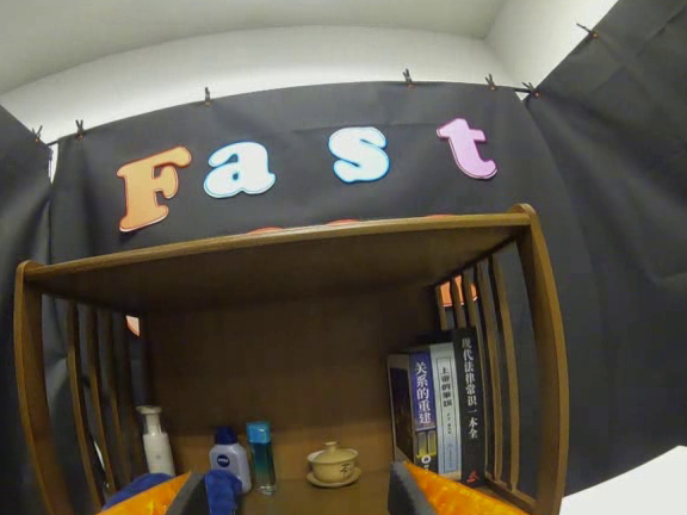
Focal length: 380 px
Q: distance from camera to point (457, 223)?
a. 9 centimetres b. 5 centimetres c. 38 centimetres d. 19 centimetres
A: c
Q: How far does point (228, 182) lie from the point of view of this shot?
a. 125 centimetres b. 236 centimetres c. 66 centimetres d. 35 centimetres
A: a
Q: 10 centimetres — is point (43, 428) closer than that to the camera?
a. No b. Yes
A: a
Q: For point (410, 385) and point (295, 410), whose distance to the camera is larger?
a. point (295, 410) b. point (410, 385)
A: a
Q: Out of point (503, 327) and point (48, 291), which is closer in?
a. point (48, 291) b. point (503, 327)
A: a
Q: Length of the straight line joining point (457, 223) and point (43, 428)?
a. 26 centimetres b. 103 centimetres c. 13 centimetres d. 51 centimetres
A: d
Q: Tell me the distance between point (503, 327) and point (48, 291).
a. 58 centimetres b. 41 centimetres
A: a
